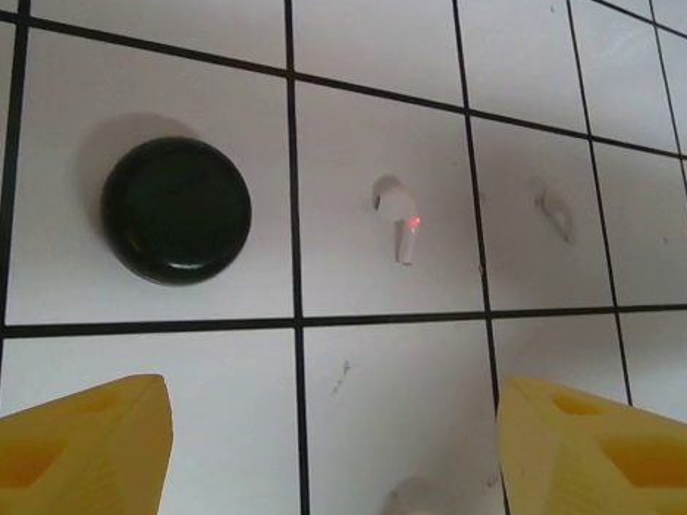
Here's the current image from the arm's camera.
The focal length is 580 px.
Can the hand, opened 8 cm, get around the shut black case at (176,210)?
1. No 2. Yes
2.
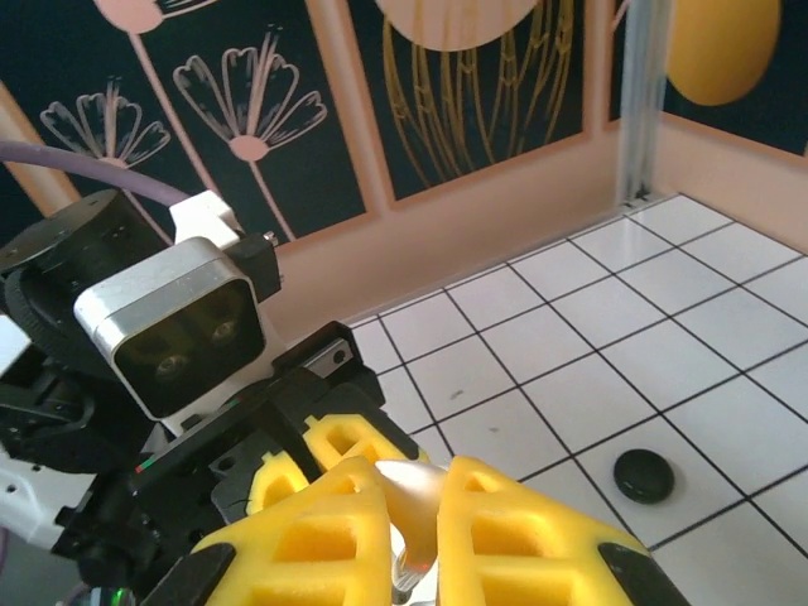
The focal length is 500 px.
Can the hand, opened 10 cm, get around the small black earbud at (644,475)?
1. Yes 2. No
1.
